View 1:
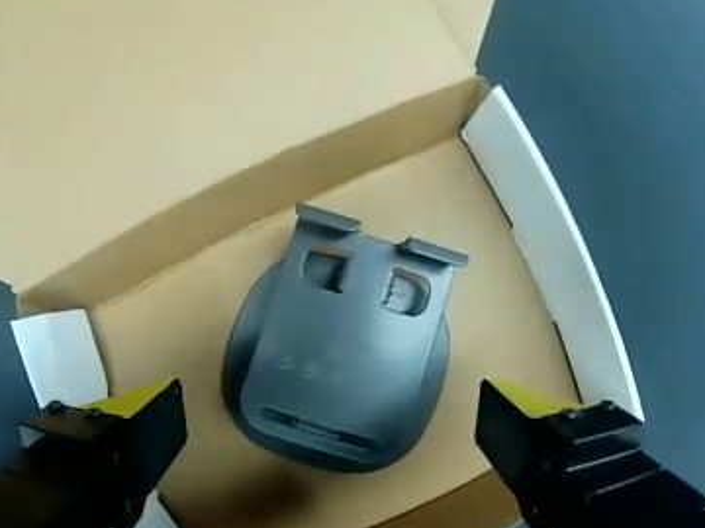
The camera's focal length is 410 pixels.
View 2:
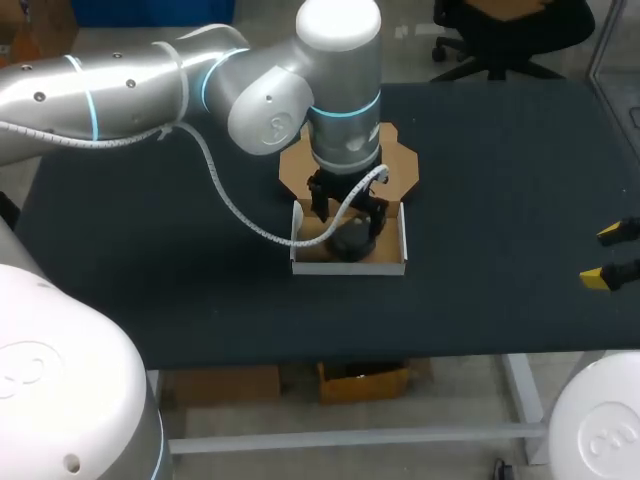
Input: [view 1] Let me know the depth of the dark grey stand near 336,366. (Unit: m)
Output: The depth is 0.135 meters.
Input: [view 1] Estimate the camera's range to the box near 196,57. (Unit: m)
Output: The camera is 0.126 meters from the box near 196,57.
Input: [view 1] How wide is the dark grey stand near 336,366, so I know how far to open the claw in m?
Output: Maybe 0.084 meters.
